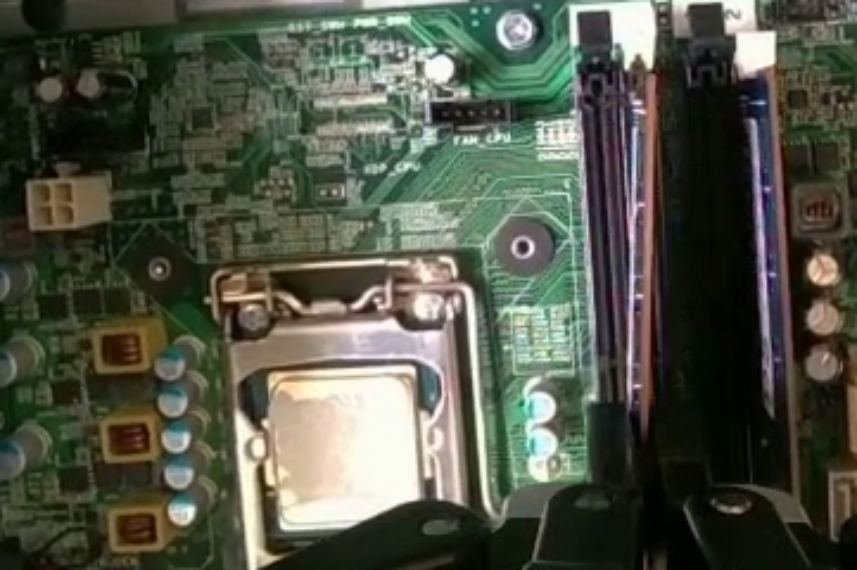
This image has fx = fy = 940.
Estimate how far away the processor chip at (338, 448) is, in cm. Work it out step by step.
Actual size ≈ 3.1 cm
Opposite edges: (270, 453), (422, 443)
Size in the image = √((422 - 270)² + (453 - 443)²) = 152 px
Distance from the camera = focal length × actual size / size in the image = 940 × 3.1 / 152 = 19.2 cm
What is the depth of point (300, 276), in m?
0.190
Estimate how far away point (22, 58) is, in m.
0.191
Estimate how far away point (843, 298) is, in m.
0.182
